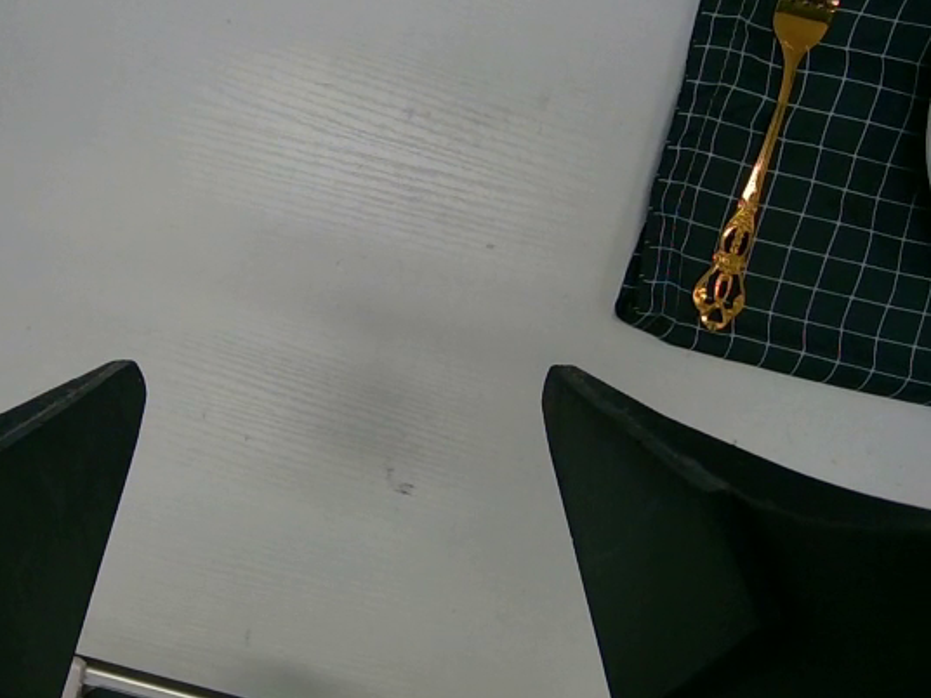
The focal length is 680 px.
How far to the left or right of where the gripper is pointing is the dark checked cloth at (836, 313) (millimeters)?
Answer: 232 to the right
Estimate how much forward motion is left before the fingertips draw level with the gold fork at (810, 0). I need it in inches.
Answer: 8.8
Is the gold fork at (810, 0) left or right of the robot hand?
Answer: right
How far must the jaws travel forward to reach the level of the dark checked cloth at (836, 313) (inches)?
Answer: 4.8
